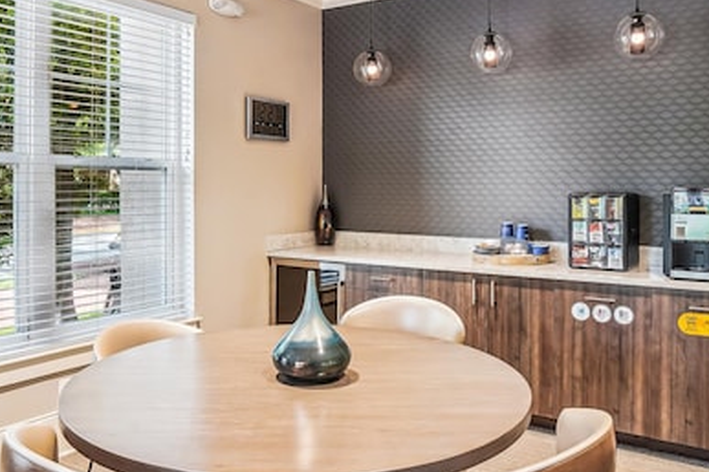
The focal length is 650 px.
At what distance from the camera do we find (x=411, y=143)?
14.8 feet

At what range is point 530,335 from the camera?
11.5ft

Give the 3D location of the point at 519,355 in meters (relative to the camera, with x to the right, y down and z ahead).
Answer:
(0.87, 0.63, 3.56)

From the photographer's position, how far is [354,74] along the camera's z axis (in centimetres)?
441

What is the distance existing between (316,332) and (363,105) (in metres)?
3.05

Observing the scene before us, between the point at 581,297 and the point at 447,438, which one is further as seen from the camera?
the point at 581,297

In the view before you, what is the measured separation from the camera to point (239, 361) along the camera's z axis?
2104 mm

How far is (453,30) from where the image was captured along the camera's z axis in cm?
428

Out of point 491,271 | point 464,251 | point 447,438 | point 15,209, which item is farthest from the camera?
point 464,251

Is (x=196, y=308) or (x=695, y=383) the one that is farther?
(x=196, y=308)

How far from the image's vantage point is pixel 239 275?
13.6ft

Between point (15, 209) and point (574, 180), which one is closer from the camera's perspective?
point (15, 209)

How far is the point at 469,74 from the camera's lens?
14.0 ft

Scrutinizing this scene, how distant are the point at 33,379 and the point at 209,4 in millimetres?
2280

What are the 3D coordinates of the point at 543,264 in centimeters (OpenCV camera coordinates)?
(108, 16, 382)

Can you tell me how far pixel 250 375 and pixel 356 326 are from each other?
936 millimetres

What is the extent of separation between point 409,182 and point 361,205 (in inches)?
16.5

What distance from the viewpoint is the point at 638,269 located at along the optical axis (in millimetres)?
3626

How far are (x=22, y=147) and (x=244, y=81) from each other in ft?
5.11

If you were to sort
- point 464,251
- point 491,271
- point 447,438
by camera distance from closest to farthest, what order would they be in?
point 447,438, point 491,271, point 464,251

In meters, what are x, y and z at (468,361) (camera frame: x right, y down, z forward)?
(0.36, 0.39, 2.11)

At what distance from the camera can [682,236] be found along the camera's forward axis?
10.6 ft

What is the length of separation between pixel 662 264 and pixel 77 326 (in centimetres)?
303
